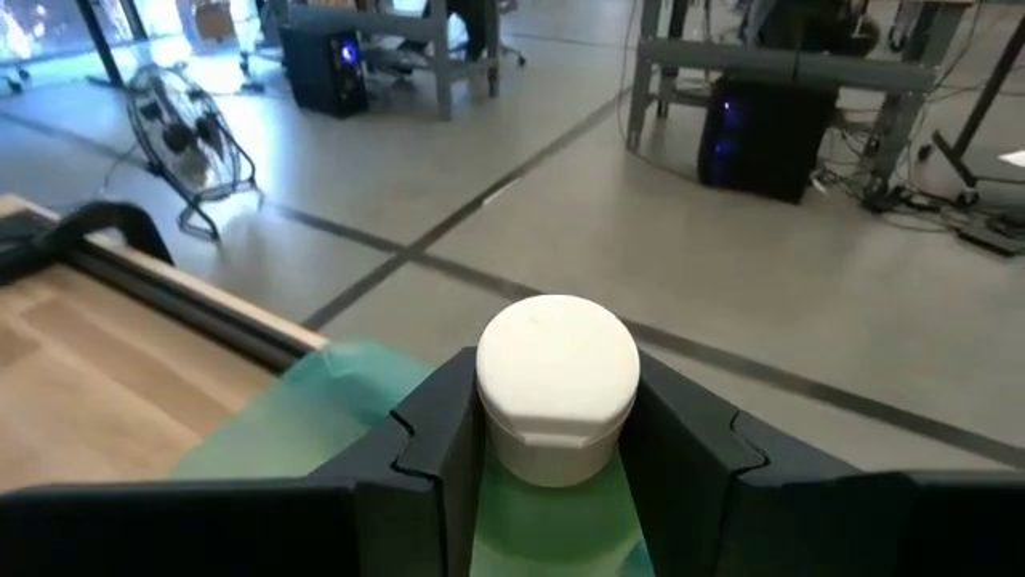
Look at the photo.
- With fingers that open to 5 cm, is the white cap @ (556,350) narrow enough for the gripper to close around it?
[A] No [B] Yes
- [B]
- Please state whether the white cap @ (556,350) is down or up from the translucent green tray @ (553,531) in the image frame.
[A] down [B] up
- [B]
